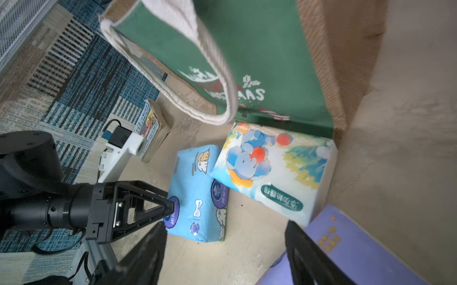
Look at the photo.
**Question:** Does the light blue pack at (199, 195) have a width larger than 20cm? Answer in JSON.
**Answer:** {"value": false}

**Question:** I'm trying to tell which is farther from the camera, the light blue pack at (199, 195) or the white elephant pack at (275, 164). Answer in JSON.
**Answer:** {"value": "light blue pack"}

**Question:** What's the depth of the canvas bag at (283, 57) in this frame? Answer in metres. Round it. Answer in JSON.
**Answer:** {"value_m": 0.13}

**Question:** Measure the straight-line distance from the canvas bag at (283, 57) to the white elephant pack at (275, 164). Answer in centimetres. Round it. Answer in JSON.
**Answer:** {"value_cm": 11}

